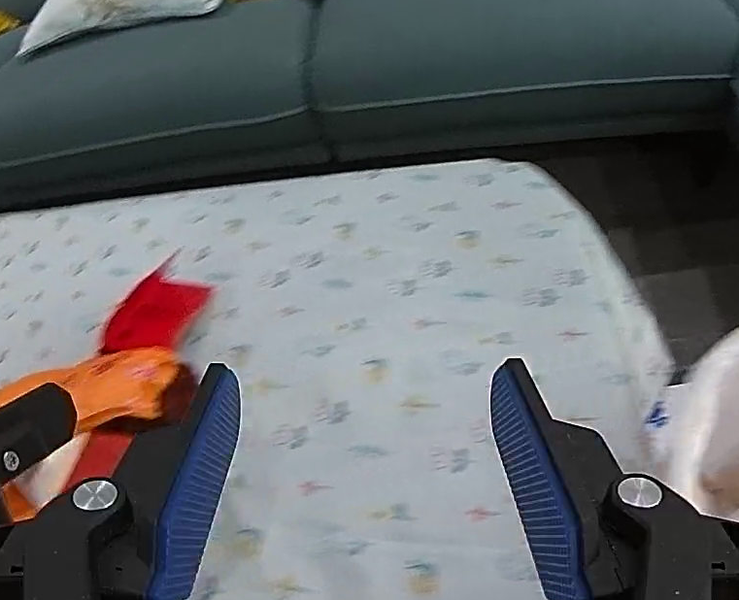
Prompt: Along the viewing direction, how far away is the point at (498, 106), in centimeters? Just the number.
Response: 85.3

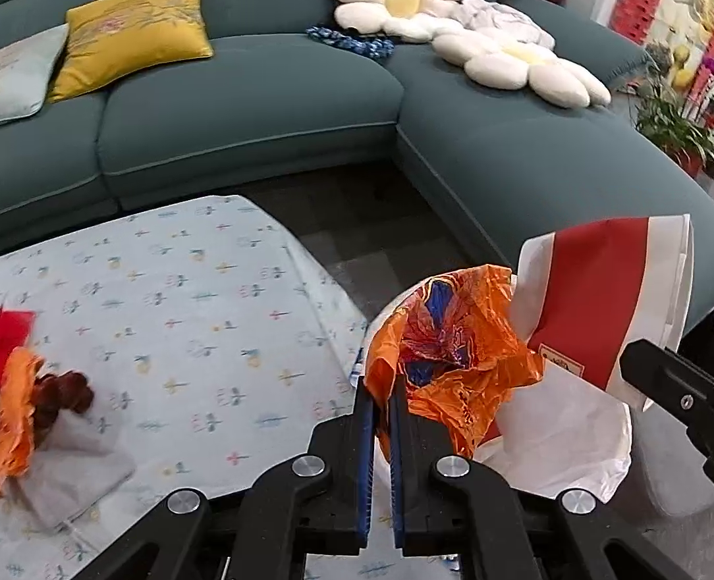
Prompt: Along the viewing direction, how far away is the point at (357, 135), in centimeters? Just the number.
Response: 90.4

